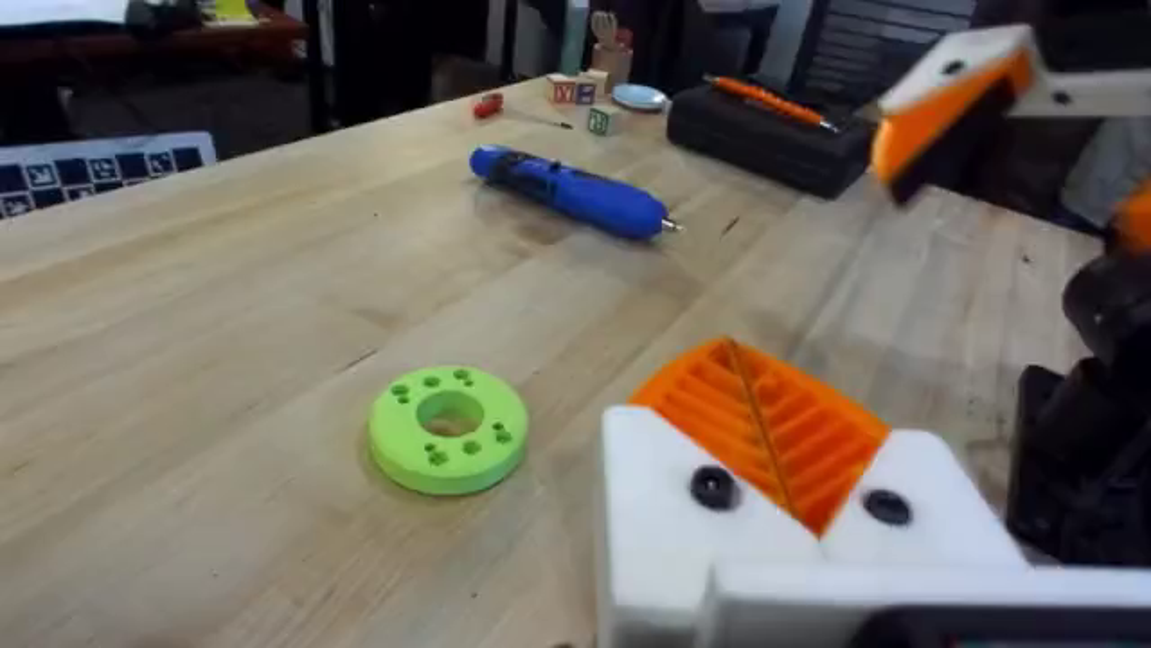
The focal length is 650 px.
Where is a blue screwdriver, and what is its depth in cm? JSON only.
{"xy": [567, 188], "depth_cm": 61.5}
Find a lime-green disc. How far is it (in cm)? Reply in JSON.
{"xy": [446, 429], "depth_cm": 38.4}
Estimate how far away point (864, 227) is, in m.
0.722
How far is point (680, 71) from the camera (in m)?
1.770
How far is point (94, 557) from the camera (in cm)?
29.6
